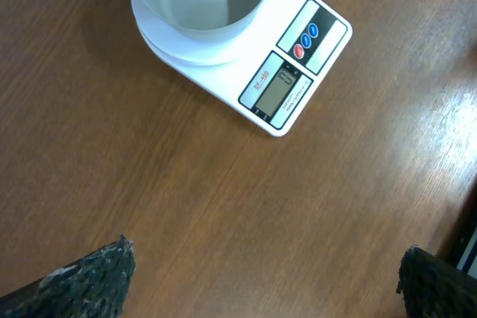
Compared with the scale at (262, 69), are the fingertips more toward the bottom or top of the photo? bottom
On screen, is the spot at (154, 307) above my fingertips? no
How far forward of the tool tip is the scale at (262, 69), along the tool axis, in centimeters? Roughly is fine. roughly 25cm
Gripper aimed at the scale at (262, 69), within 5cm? yes
